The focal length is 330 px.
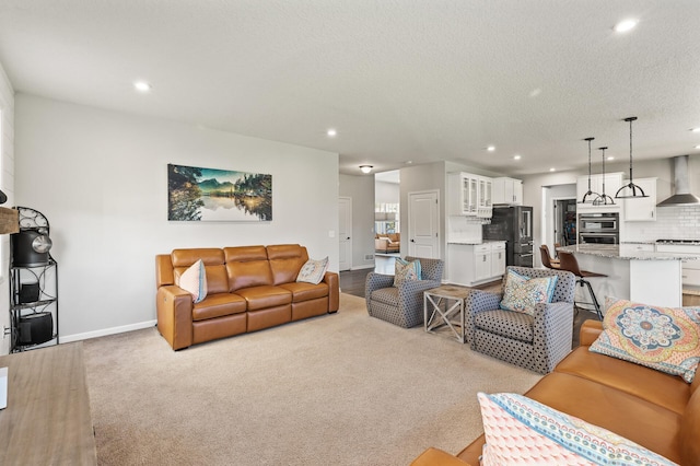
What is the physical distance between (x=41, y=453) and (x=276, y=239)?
14.0 feet

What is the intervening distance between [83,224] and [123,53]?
2.09 m

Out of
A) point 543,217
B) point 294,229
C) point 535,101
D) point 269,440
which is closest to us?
point 269,440

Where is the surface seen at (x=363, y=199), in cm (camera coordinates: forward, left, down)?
(899, -37, -90)

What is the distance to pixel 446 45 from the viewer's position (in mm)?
2500

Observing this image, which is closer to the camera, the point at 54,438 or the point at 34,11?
the point at 54,438

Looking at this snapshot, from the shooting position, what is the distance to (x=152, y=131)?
4.15m

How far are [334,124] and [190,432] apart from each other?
3.65m

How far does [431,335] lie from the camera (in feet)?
12.4

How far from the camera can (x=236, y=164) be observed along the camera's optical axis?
488 centimetres

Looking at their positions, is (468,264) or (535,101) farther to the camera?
(468,264)

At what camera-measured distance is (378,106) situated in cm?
381

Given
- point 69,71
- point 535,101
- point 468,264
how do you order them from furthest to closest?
point 468,264 → point 535,101 → point 69,71

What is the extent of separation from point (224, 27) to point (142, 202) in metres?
2.68

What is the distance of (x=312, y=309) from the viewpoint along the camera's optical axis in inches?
173

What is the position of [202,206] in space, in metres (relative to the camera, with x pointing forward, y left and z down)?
(4.53, 2.00, -0.36)

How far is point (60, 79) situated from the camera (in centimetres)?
305

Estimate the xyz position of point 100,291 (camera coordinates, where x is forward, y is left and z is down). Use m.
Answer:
(3.81, 2.86, 0.67)

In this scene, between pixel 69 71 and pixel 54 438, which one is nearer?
pixel 54 438

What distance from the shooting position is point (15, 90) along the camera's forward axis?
129 inches

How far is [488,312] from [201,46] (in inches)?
131

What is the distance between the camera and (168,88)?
325 cm

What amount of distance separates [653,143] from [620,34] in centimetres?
449
